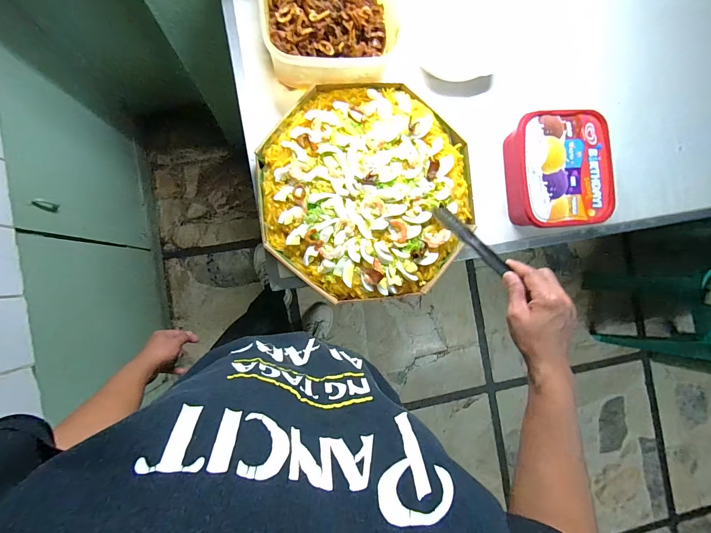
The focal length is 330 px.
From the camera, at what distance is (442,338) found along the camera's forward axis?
1.34 metres

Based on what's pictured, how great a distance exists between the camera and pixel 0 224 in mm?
522

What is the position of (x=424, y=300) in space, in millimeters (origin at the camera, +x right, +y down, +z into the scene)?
(276, 136, 1334)

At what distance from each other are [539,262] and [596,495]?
0.96m

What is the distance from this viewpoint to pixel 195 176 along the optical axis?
1237 mm

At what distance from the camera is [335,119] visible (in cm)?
53.8

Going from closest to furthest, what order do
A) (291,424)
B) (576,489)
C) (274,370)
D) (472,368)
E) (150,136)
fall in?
1. (291,424)
2. (274,370)
3. (576,489)
4. (150,136)
5. (472,368)

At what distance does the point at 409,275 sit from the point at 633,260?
55.02 inches

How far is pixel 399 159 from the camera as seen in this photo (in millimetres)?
553

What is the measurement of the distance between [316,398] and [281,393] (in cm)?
3.4

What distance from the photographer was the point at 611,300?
4.860 feet

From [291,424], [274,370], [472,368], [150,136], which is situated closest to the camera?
[291,424]

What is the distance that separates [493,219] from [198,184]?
3.453ft

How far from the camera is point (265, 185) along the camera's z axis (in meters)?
0.54

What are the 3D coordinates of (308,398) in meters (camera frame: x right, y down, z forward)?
(-0.037, 0.106, 0.267)

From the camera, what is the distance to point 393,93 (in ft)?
1.85

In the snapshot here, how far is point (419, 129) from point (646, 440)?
167.5 cm

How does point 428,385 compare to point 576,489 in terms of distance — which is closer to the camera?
point 576,489

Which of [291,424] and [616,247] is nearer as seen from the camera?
[291,424]

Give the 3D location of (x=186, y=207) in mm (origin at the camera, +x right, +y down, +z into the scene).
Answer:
(-623, -218, 1231)

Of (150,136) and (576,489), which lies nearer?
(576,489)

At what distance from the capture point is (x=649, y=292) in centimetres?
139.6

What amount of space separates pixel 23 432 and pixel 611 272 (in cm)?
184.8
